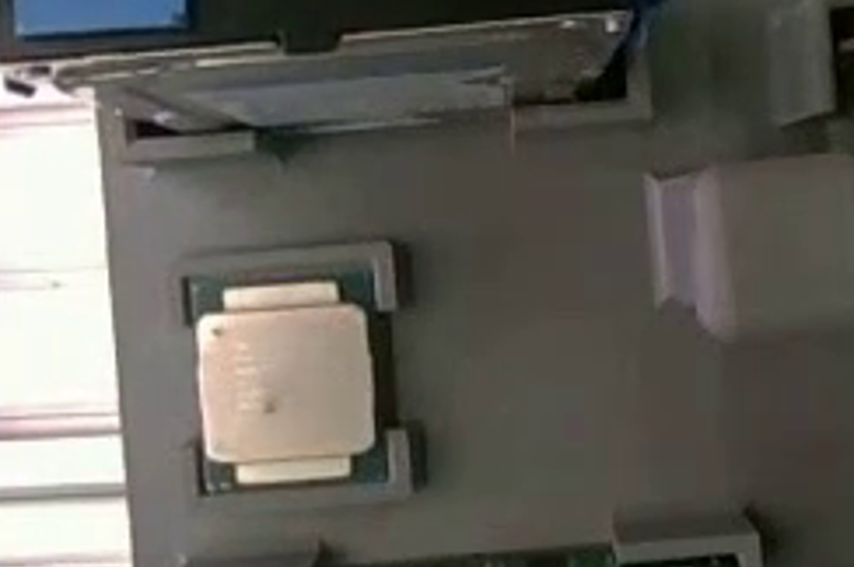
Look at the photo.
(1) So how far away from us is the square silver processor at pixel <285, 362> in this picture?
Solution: Depth: 13.5 inches.
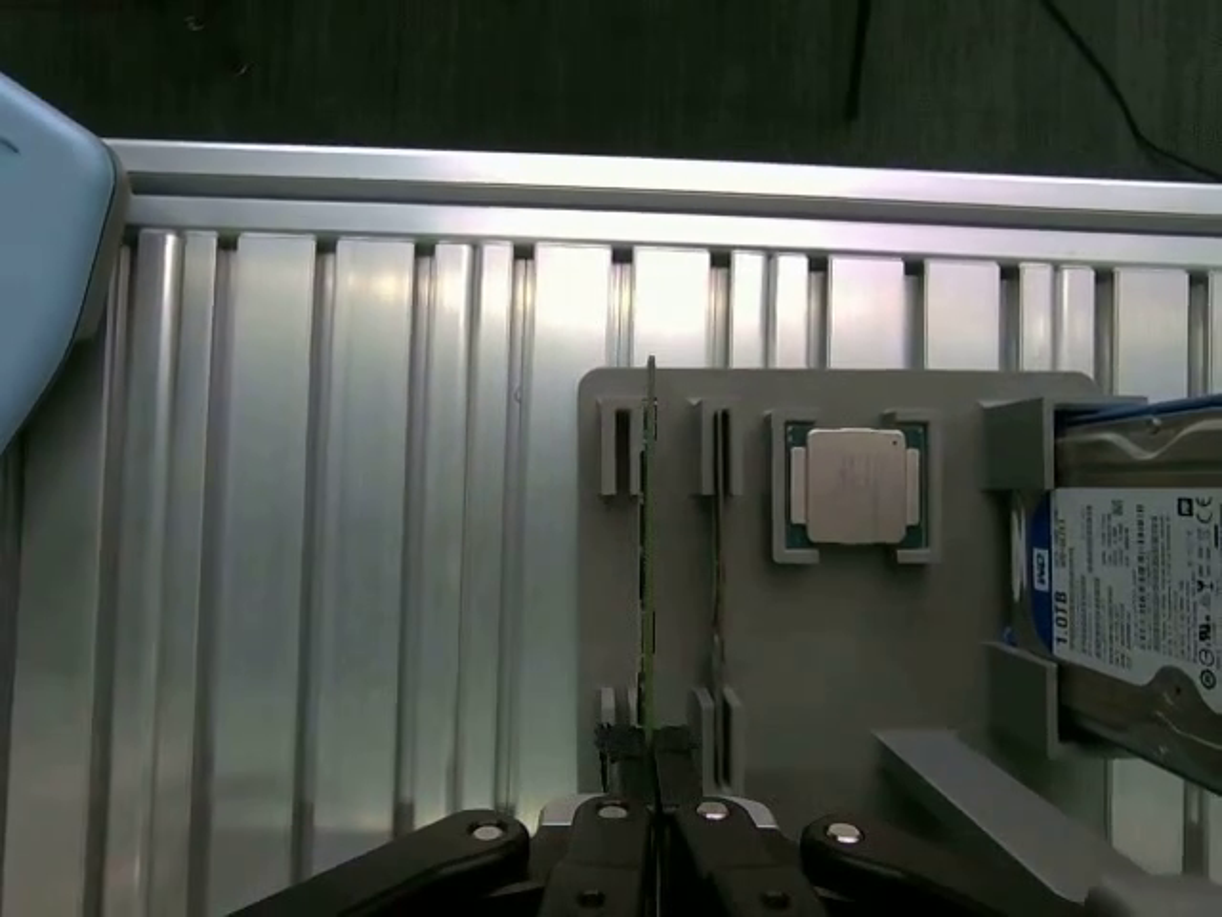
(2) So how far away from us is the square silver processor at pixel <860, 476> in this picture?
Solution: Depth: 11.0 inches.
